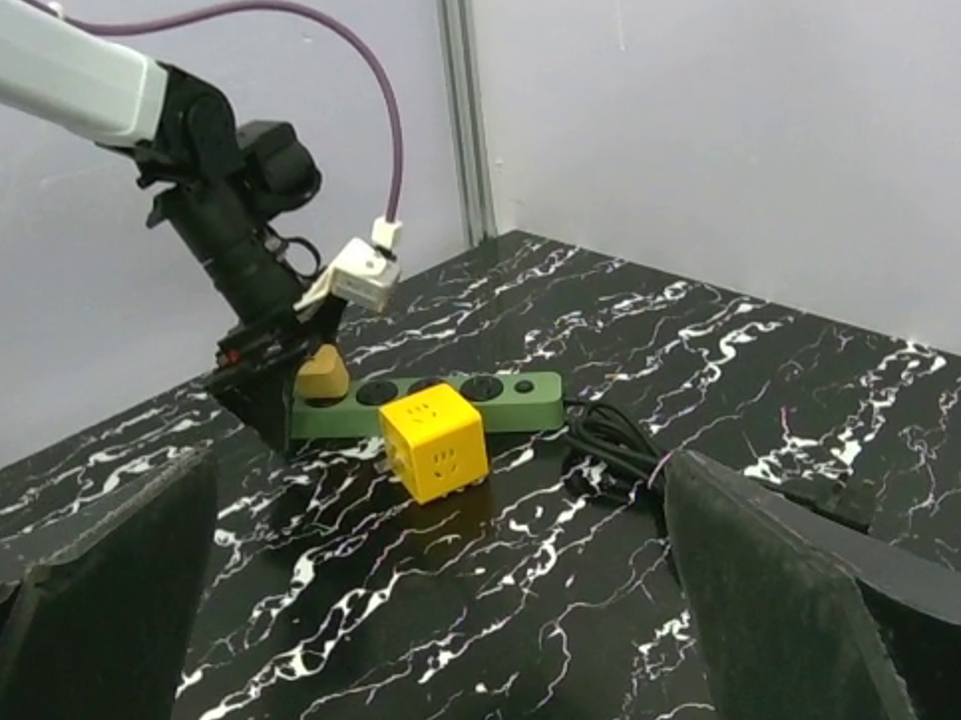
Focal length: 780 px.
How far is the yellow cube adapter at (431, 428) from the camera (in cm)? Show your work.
Physical size ~ 7.9 cm
Opposite edges: (418, 391), (453, 491)
Apparent size = sqrt((453 - 418)**2 + (491 - 391)**2) = 106 px
Distance from the camera = focal length * physical size / apparent size = 780 * 7.9 / 106 = 58.1 cm
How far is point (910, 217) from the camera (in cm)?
64.0
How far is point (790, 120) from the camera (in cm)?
67.9
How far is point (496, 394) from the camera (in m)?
0.641
